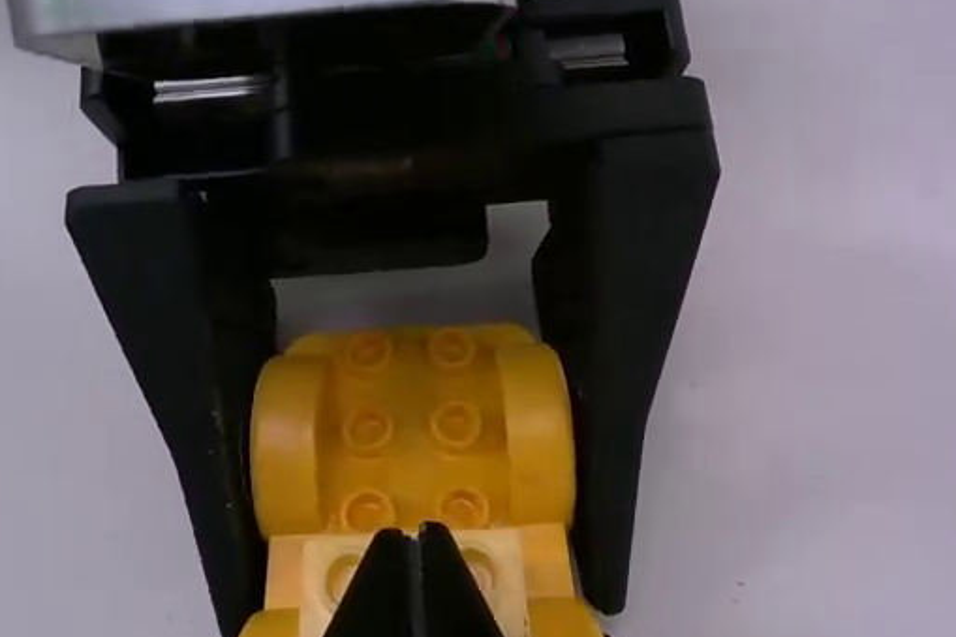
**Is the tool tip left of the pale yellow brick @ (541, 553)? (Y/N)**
Y

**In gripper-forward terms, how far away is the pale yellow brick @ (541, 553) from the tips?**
0.018 meters

